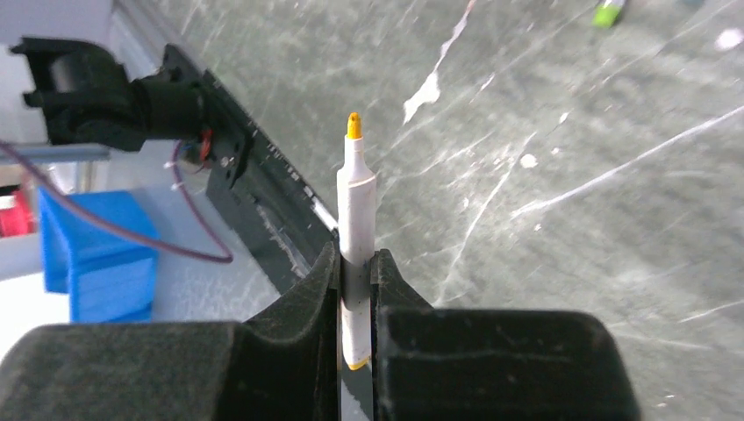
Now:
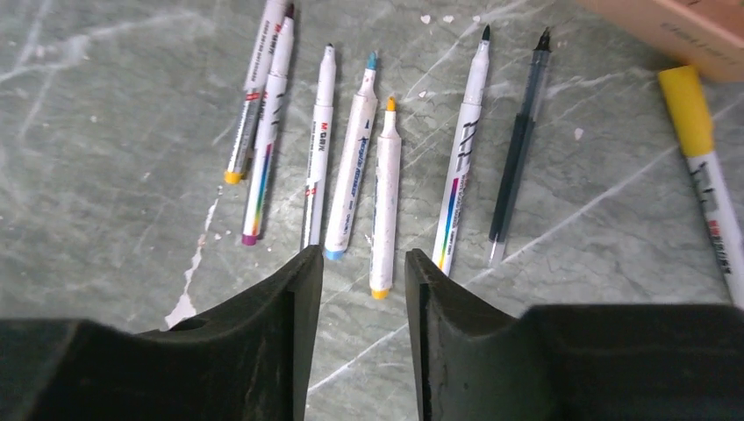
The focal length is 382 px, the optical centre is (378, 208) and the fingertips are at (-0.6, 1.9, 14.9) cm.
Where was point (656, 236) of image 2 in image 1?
out of view
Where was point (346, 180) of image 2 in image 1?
out of view
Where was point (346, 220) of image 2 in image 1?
out of view
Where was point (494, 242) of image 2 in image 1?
out of view
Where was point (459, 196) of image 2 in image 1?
out of view
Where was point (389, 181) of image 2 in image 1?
out of view
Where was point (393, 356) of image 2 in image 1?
[699, 160]
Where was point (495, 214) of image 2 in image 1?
out of view
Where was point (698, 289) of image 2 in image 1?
out of view
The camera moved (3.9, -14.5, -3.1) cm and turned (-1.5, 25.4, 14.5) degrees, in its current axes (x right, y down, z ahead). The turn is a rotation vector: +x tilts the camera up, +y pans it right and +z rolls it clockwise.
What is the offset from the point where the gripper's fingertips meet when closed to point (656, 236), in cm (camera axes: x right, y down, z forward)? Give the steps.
Same point in image 1: out of view, so can't triangulate
Depth: about 19.2 cm
Right of the camera: about 14.2 cm
Down from the camera: about 1.4 cm
Offset = (right, down, depth) - fingertips = (14.2, 1.4, 19.2) - (-0.6, 1.9, 14.9) = (14.8, -0.5, 4.3) cm
Between the fingers? no
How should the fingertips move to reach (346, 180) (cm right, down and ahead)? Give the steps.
Same point in image 1: out of view, so can't triangulate
Depth: about 20.4 cm
Right of the camera = (x - centre x) * depth / focal length = (346 - 378) * 20.4 / 382 = -1.7 cm
Down from the camera = (y - centre y) * depth / focal length = (180 - 208) * 20.4 / 382 = -1.5 cm
Offset = (right, down, depth) - fingertips = (-1.7, -1.5, 20.4) - (-0.6, 1.9, 14.9) = (-1.1, -3.4, 5.5) cm
Between the fingers? no
